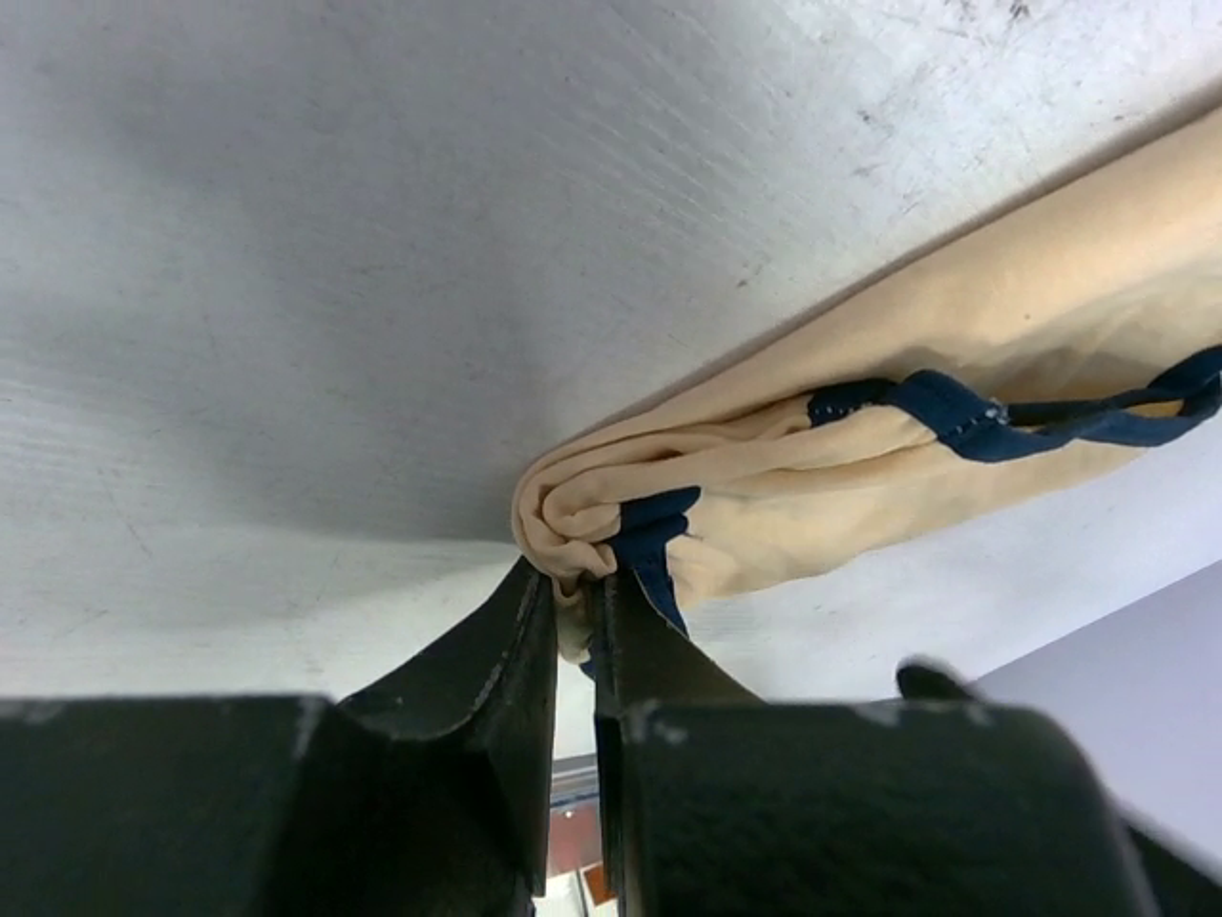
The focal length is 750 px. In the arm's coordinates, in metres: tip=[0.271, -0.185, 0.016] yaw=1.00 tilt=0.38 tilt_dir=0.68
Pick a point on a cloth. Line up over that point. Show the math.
Cloth: pixel (1041, 352)
Going straight down, the gripper lands at: (571, 527)
Error right in the picture ≈ 0.091 m
Error up in the picture ≈ 0.029 m
Picture right, in the arm's axes = (cos(yaw), sin(yaw)) = (cos(1.00), sin(1.00)) = (0.540, 0.841)
Picture up, in the arm's axes = (-sin(yaw), cos(yaw)) = (-0.841, 0.540)
Move = error right × picture right + error up × picture up = 0.091 × (0.540, 0.841) + 0.029 × (-0.841, 0.540) = (0.025, 0.092) m
New position = tip + move = (0.271, -0.185) + (0.025, 0.092) = (0.296, -0.093) m
Length of the move = √(0.025² + 0.092²) = 0.095 m
Lined up to begin with (within 0.02 m)? 0.095 ≥ 0.02, so no
